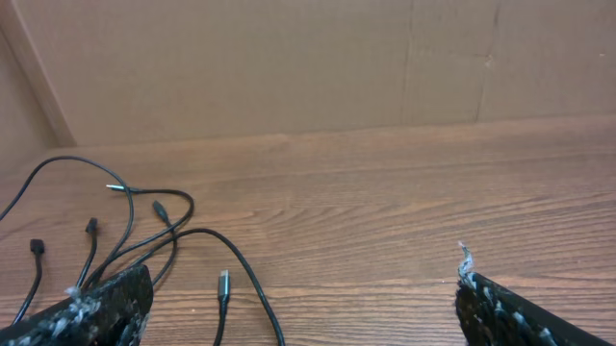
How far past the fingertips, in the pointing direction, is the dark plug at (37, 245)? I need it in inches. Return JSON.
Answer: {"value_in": 8.8}
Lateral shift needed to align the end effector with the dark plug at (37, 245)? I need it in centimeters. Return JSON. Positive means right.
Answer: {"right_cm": -32.5}
